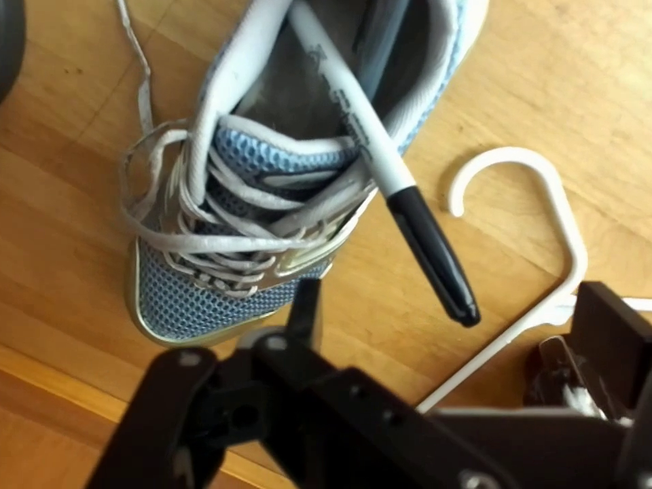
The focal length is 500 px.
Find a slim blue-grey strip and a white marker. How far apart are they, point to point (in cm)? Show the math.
Slim blue-grey strip: at (383, 47), depth ≈ 16.8 cm
White marker: at (356, 115), depth ≈ 17.3 cm
Gap across the image ≈ 2.4 cm
Depth gap = 17.3 − 16.8 = 0.5 cm
Straight-line distance = √(gap across the image² + depth gap²) = √(2.4² + 0.5²) = 2.5 cm
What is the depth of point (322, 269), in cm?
26.8
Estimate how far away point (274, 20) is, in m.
0.174
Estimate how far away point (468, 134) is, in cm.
26.8
